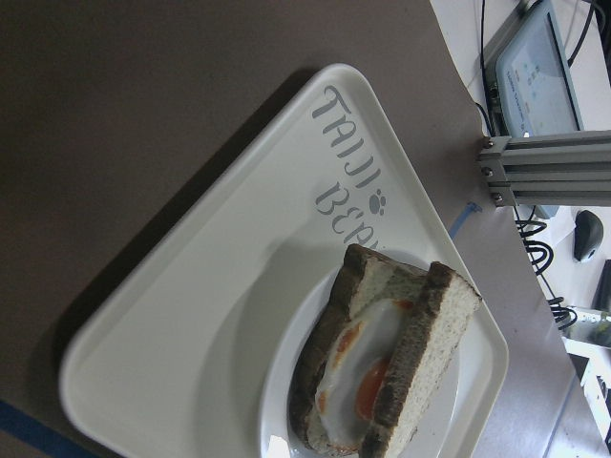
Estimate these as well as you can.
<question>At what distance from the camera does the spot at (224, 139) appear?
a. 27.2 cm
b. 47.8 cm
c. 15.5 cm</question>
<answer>a. 27.2 cm</answer>
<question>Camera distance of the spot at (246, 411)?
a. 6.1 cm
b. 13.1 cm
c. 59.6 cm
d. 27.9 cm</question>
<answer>d. 27.9 cm</answer>
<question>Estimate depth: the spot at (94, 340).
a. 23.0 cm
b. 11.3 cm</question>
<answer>a. 23.0 cm</answer>
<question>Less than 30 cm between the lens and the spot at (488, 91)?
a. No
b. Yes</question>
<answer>a. No</answer>
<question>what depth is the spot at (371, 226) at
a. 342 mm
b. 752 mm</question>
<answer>a. 342 mm</answer>
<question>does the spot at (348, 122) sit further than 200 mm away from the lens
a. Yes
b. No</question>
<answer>a. Yes</answer>
